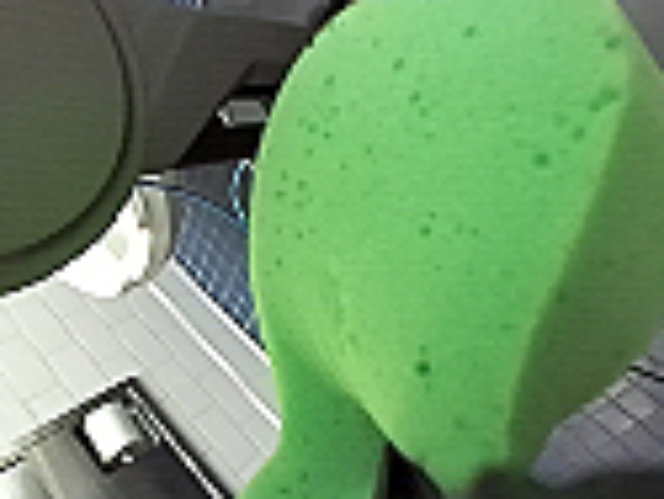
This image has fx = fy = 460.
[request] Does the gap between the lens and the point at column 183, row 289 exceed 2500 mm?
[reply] No
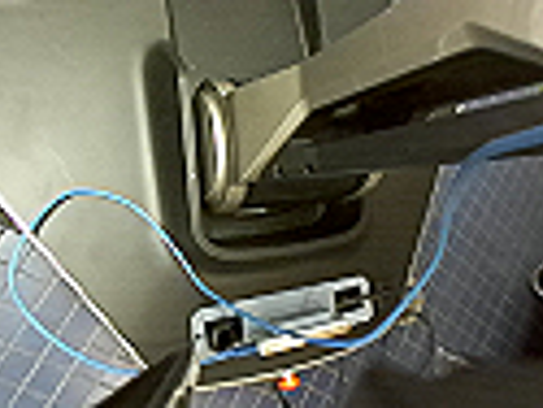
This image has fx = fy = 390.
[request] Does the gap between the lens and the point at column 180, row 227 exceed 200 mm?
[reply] Yes
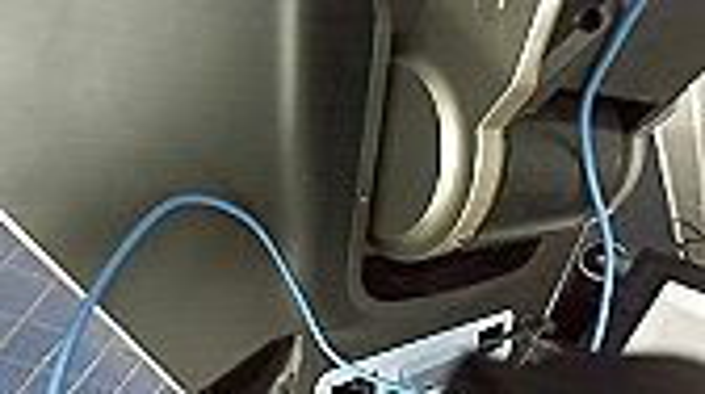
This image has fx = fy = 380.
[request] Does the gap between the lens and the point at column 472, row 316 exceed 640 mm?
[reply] No
